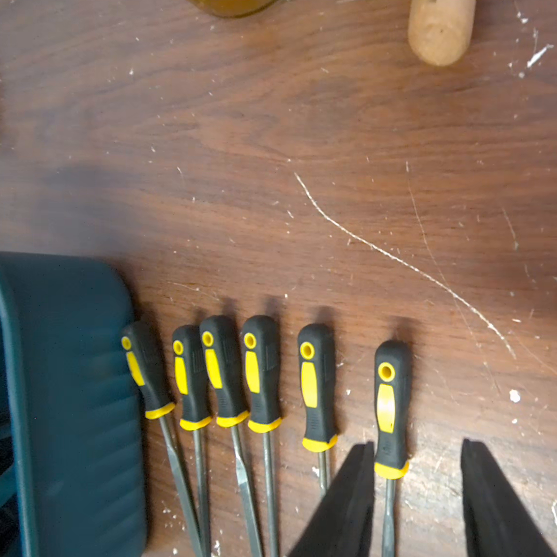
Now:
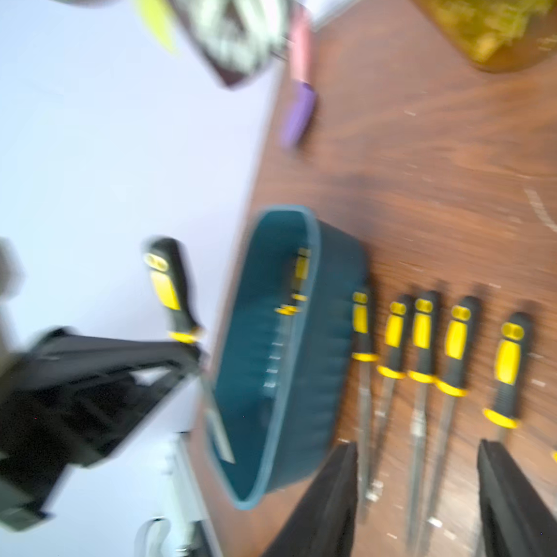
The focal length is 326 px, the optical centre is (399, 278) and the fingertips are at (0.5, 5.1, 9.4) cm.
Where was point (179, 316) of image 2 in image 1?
out of view
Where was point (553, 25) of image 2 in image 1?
out of view
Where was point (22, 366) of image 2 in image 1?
out of view
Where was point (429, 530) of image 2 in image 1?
out of view
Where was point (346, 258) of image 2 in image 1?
[82, 299]
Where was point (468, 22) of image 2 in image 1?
out of view
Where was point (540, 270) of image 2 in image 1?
[326, 270]
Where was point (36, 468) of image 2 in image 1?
out of view
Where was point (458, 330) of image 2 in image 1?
[251, 360]
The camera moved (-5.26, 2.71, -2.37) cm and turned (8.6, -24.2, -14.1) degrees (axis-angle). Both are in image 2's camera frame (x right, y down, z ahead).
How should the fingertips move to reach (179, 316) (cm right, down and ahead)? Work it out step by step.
Match in image 1: out of view, so can't triangulate
Depth by eye: about 20.0 cm
Right of the camera: about -13.6 cm
Down from the camera: about 2.2 cm
From the fingertips = (right, down, depth) - fingertips = (-13.6, 2.2, 20.0) - (0.5, 5.1, 9.4) = (-14.1, -2.9, 10.6) cm
Between the fingers? no
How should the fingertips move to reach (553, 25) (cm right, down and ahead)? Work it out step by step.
Match in image 1: out of view, so can't triangulate
Depth by eye: about 20.5 cm
Right of the camera: about 9.7 cm
Down from the camera: about -14.9 cm
From the fingertips = (right, down, depth) - fingertips = (9.7, -14.9, 20.5) - (0.5, 5.1, 9.4) = (9.2, -20.0, 11.1) cm
Between the fingers? no
